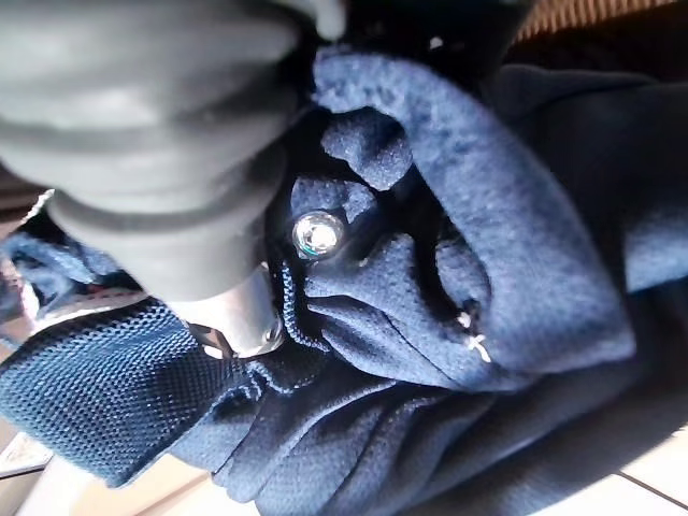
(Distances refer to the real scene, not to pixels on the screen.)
d(pixel (602,426), pixel (681,420))	16 millimeters.
pixel (681,420) depth	77 millimeters.
line length pixel (448,49) to pixel (122,133)	63 millimeters.
distance camera to pixel (82,238)	65 millimeters.
camera-to-pixel (602,426) distance	82 millimeters.
Distance (pixel (595,247), pixel (579,340))	20 millimeters.
nearest to cam (pixel (122,133)|pixel (595,247))	Pixel (122,133).
